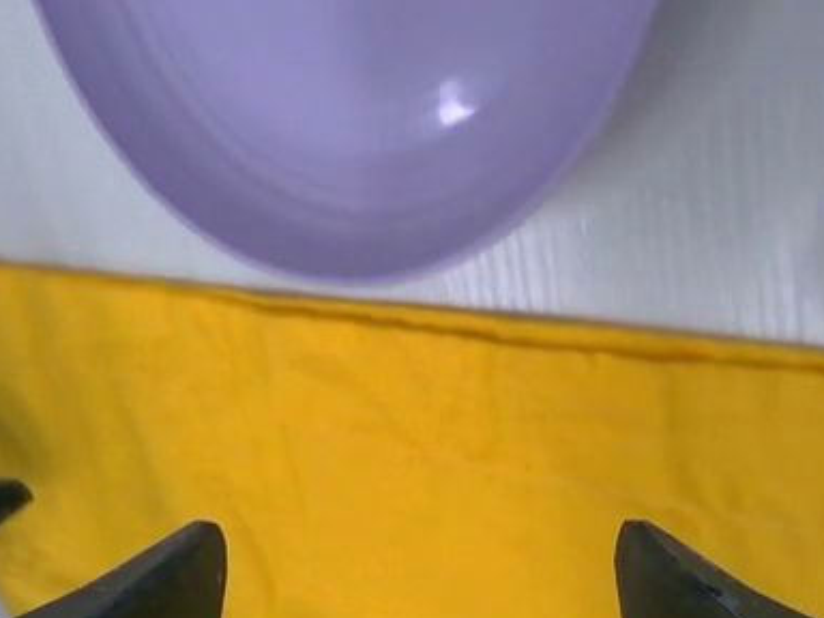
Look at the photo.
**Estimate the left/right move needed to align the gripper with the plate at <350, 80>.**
Left by 0.8 inches.

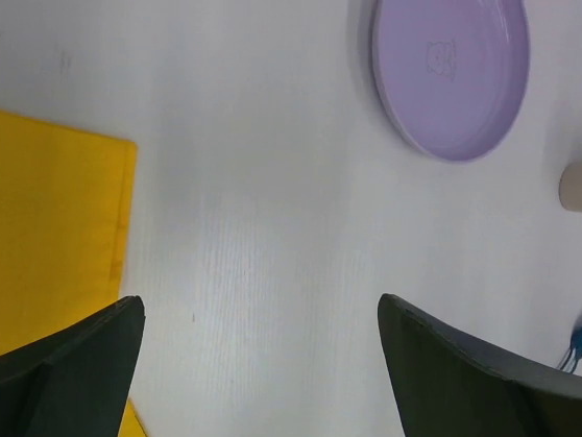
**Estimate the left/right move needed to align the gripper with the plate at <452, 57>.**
Right by 7.4 inches.

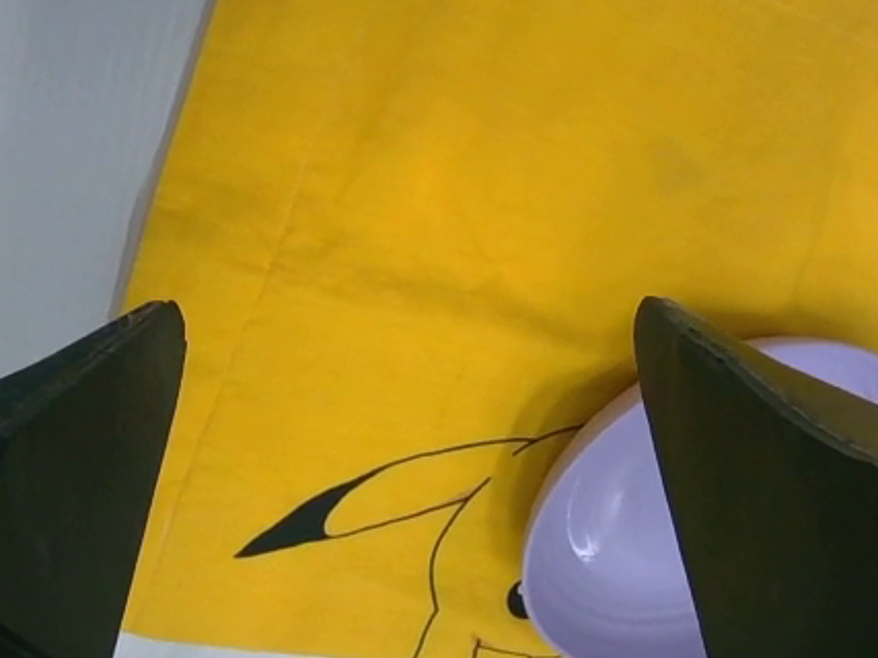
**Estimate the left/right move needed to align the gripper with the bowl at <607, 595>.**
Right by 3.9 inches.

